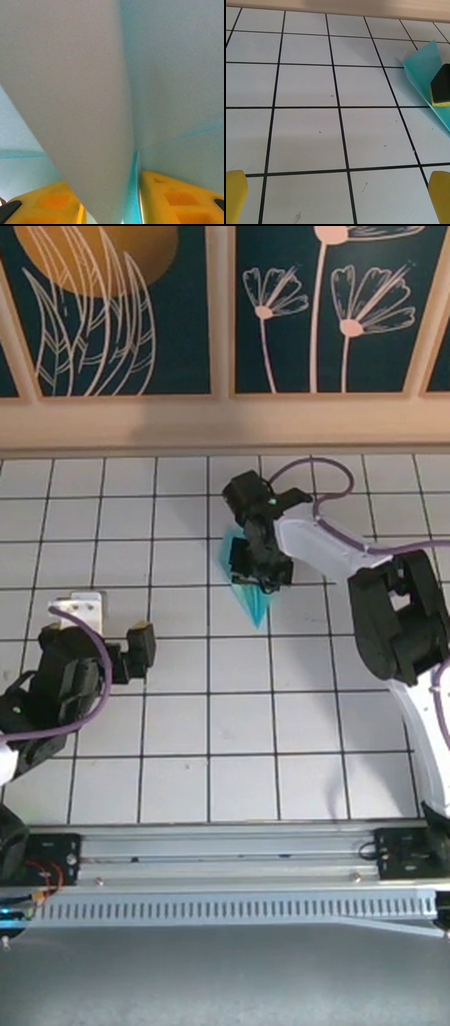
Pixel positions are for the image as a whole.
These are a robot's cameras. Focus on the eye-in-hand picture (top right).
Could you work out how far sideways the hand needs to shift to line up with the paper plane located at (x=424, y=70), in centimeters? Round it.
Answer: right 16
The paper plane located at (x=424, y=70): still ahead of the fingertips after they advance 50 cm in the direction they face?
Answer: No.
